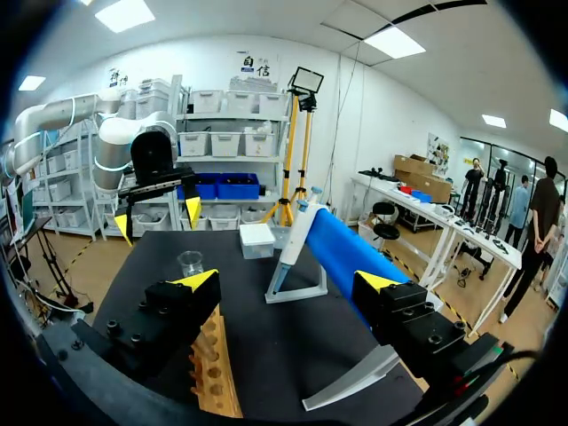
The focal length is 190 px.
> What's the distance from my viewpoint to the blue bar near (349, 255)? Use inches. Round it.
9
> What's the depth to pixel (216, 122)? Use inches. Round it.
74
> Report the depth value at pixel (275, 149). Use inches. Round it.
87
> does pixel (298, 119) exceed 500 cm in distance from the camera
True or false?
False.
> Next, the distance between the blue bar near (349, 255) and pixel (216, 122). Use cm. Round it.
214
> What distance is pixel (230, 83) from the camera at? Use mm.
1837
